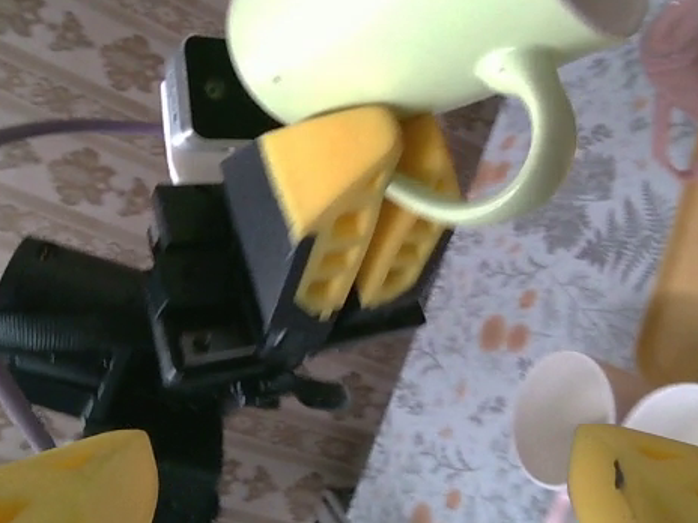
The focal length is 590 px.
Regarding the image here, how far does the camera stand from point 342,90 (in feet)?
0.51

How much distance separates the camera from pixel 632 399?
327 millimetres

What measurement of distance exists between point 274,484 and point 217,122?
2.128ft

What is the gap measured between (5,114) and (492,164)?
555 millimetres

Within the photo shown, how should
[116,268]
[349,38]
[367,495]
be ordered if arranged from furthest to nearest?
[367,495]
[116,268]
[349,38]

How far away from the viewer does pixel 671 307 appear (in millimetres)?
420

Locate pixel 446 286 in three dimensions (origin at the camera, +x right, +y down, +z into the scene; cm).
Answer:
(11.7, 2.9, 71.2)

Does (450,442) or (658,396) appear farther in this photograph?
(450,442)

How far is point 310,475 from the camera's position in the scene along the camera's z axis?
0.79 meters

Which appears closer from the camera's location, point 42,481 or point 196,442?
point 42,481

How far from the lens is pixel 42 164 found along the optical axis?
2.100ft

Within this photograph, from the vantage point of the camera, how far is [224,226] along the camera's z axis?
8.10 inches

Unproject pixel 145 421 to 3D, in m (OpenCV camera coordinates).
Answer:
(-0.095, 0.075, 0.279)

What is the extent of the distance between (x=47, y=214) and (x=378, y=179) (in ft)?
1.96

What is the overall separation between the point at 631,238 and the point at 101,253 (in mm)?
549

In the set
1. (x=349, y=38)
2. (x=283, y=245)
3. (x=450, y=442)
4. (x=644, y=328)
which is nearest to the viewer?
(x=349, y=38)

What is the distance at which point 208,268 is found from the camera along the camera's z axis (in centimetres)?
20.0

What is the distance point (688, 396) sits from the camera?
0.29m

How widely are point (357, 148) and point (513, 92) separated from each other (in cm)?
4.3

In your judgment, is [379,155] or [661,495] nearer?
[661,495]

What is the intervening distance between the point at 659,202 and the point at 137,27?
0.57m

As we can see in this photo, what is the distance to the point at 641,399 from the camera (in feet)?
1.08

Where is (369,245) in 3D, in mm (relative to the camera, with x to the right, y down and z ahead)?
(6, -5, 182)
